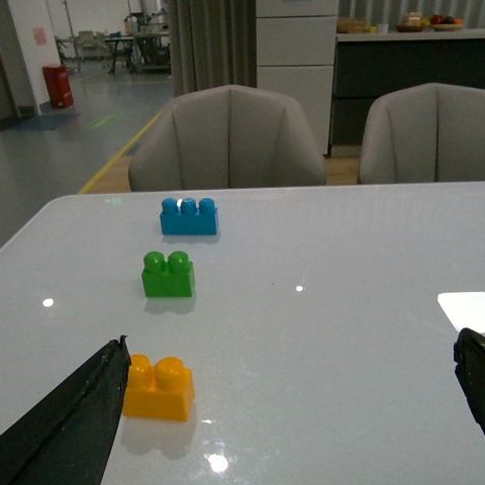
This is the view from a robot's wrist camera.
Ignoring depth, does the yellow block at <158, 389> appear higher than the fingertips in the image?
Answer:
no
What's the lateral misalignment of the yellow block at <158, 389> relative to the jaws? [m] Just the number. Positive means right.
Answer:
-0.087
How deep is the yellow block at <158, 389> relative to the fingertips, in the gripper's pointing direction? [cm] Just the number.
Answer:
17.6
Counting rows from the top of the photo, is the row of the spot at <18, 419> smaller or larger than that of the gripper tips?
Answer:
larger
